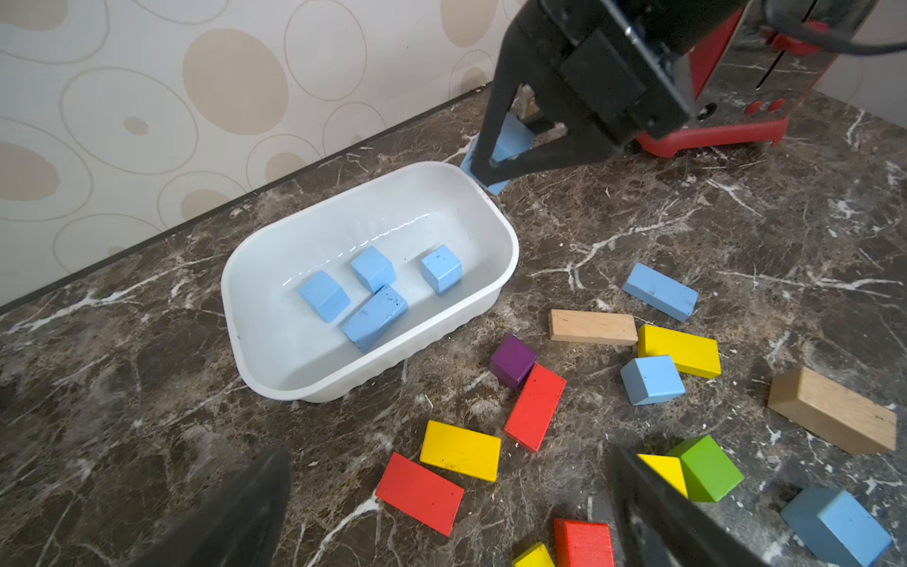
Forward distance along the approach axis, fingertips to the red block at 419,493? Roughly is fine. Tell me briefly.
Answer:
80 mm or so.
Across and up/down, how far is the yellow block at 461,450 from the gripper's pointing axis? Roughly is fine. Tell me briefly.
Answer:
Move 9 mm right and 132 mm down.
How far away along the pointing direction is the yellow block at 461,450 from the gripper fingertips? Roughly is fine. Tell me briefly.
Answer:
102 mm.
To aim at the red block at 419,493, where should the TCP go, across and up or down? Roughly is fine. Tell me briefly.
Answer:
Correction is 22 mm left and 146 mm down.
